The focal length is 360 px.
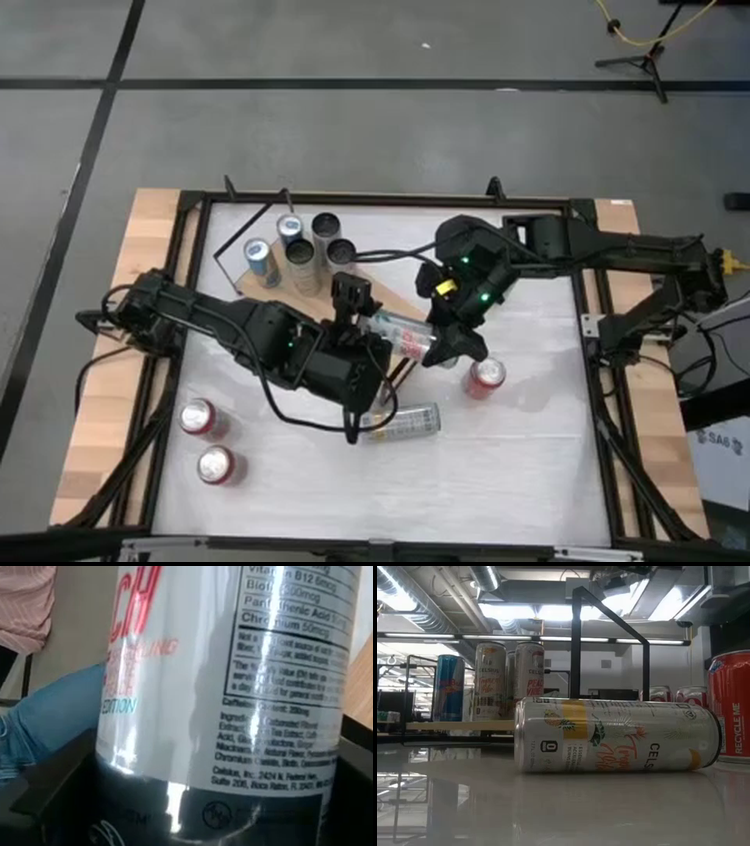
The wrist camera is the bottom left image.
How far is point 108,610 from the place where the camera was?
1.82 m

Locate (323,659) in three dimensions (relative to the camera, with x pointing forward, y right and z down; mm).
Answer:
(75, 28, -10)

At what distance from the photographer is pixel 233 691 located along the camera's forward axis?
6.9cm

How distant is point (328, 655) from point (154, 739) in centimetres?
4.1

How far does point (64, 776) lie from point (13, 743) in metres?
0.73

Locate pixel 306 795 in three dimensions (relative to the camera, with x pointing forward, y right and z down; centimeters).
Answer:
(7.4, 2.4, 1.8)

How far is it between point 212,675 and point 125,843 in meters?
0.04

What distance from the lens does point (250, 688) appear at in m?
0.07

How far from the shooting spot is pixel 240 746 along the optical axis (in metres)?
0.07

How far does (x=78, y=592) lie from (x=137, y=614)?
213.0 cm

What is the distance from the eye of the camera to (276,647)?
0.07 metres

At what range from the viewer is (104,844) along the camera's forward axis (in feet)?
0.25

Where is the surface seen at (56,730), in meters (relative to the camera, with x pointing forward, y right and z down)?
(0.727, -0.268, 0.050)

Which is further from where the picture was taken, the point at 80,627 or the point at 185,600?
the point at 80,627

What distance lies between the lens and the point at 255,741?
0.228ft

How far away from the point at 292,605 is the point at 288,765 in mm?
31

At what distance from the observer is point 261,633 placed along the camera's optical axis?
70 mm

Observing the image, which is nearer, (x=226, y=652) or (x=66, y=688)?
(x=226, y=652)

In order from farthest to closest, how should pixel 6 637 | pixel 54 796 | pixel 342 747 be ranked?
1. pixel 6 637
2. pixel 342 747
3. pixel 54 796

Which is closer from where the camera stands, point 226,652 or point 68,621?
point 226,652

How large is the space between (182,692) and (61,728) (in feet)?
2.31

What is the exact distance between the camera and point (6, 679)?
6.954 ft

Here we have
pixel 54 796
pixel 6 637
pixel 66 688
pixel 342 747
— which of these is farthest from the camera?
pixel 6 637
